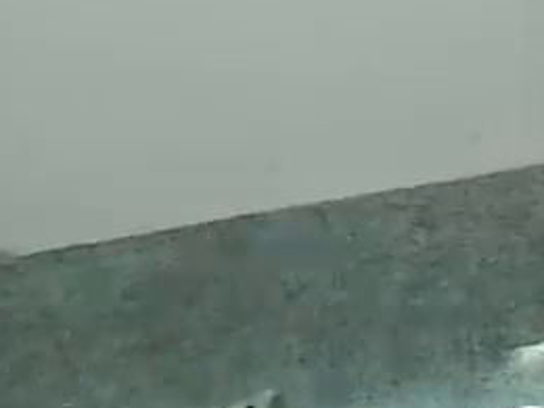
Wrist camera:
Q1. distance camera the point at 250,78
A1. About 0.342 meters

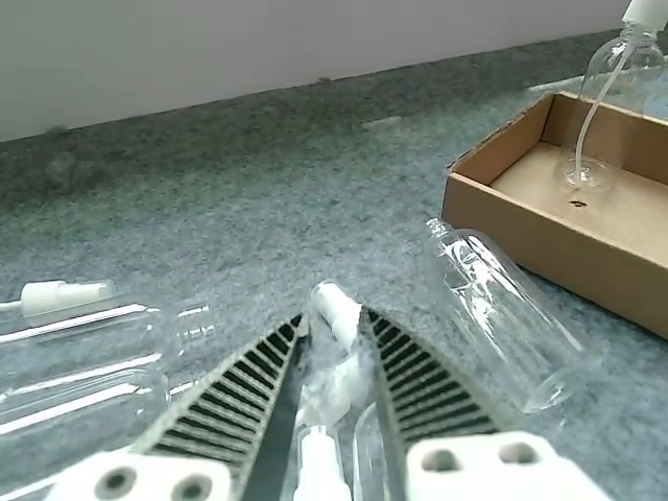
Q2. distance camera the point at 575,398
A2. About 0.219 meters

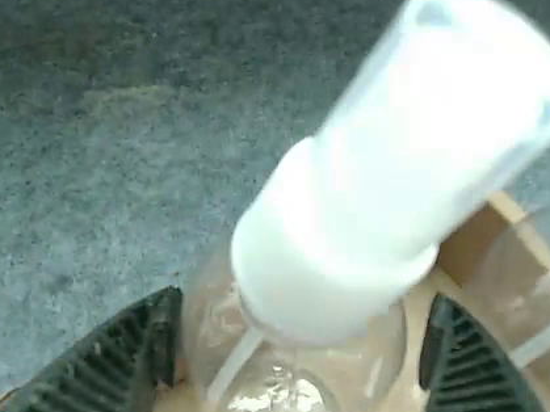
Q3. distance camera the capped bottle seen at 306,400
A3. About 0.104 meters

